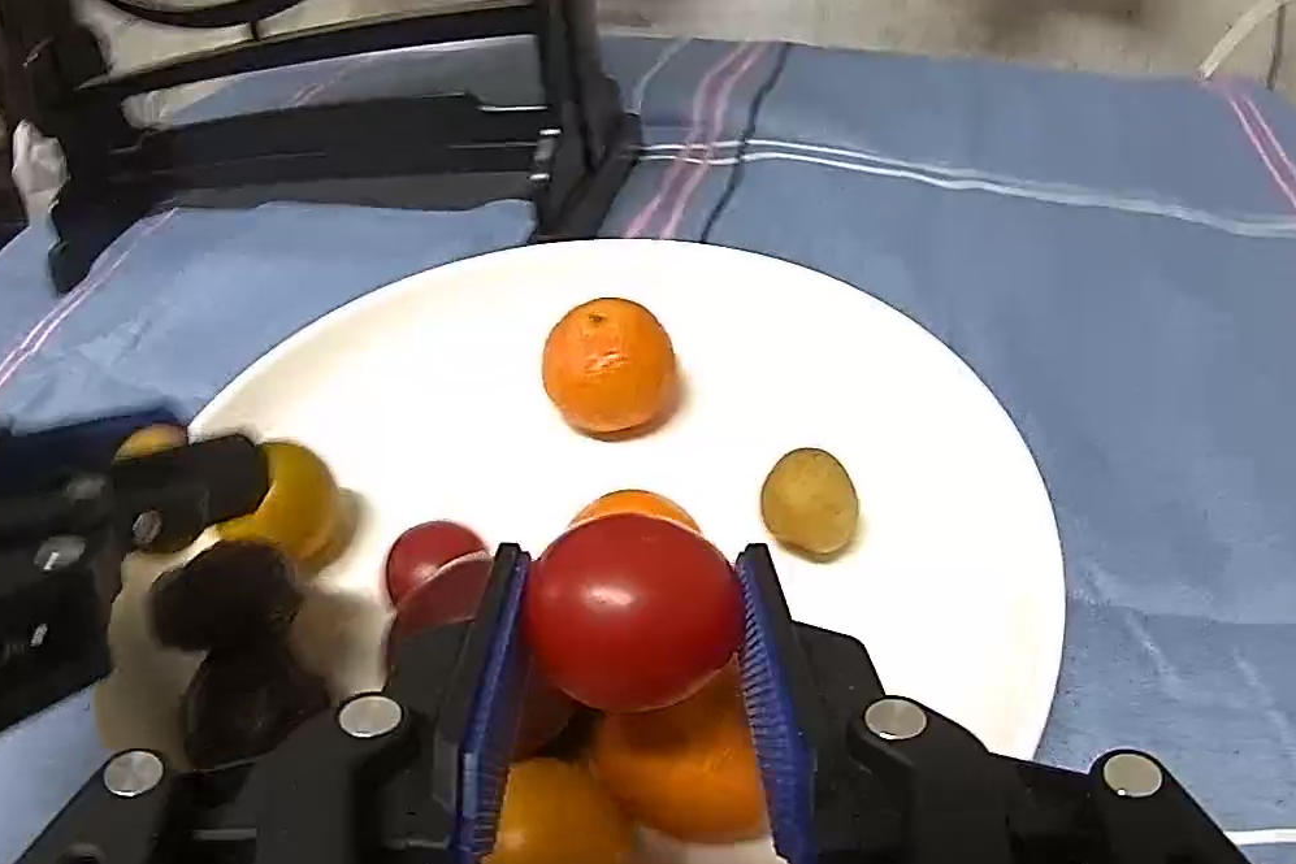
Operator: Give your best guess for how wide the yellow-green fruit @ (807, 498) is.
Robot: 0.026 m
Operator: Camera-to-yellow-green fruit @ (807, 498) range?
Robot: 0.200 m
Operator: In this picture, how far from the camera is the red tomato @ (633, 608)?
Robot: 0.103 m
Operator: How much distance lies between the red tomato @ (633, 608) and the yellow-green fruit @ (807, 498), point to point?
Robot: 0.106 m
